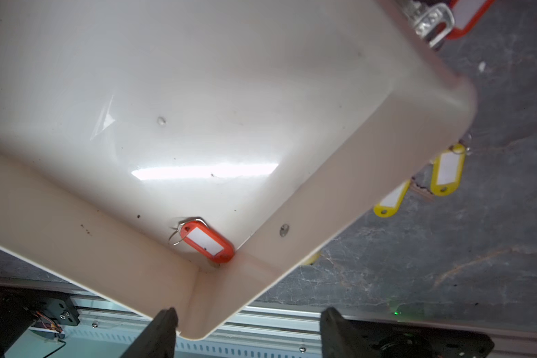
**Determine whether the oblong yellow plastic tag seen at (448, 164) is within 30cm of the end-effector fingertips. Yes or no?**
Yes

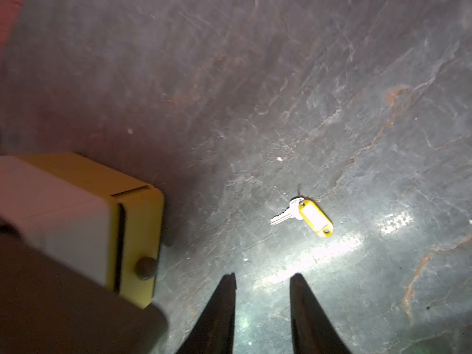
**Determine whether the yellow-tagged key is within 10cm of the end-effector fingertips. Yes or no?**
No

